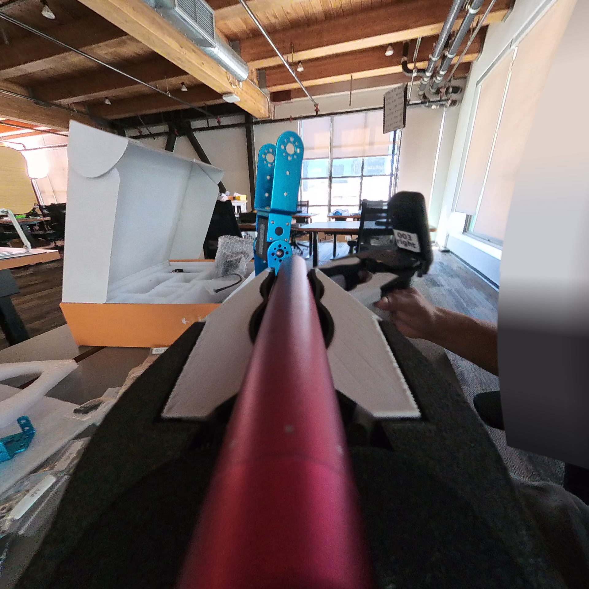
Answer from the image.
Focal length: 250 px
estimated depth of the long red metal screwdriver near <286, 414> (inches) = 2.0
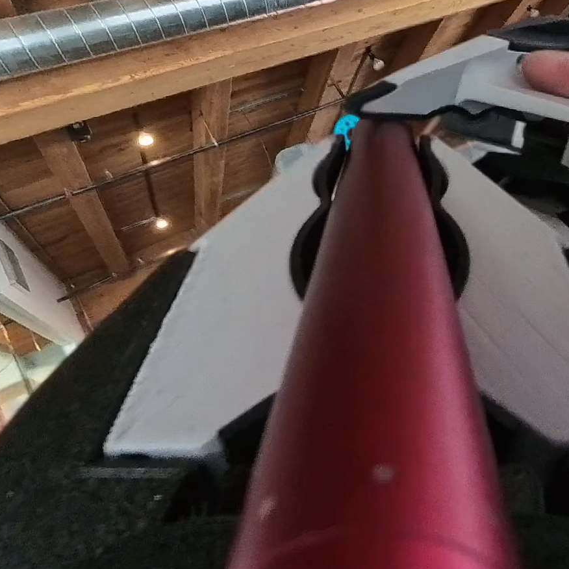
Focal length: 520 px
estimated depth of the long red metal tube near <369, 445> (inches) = 2.0
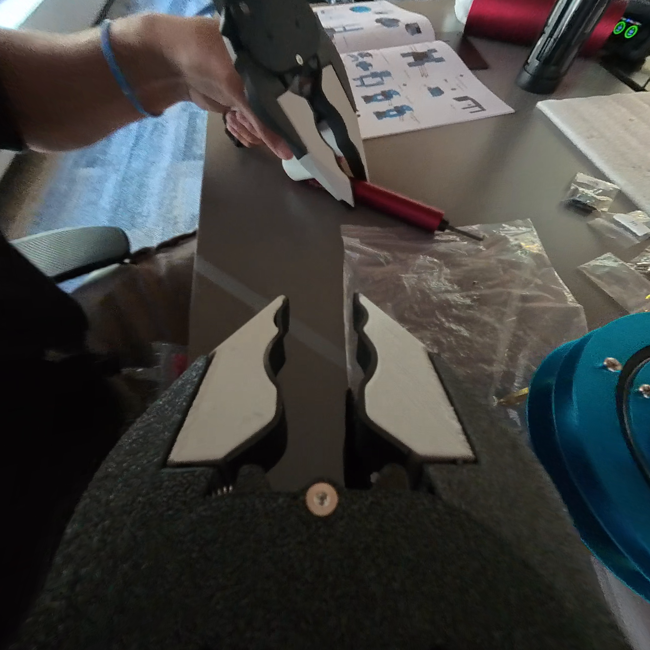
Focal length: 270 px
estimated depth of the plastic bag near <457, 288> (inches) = 8.8
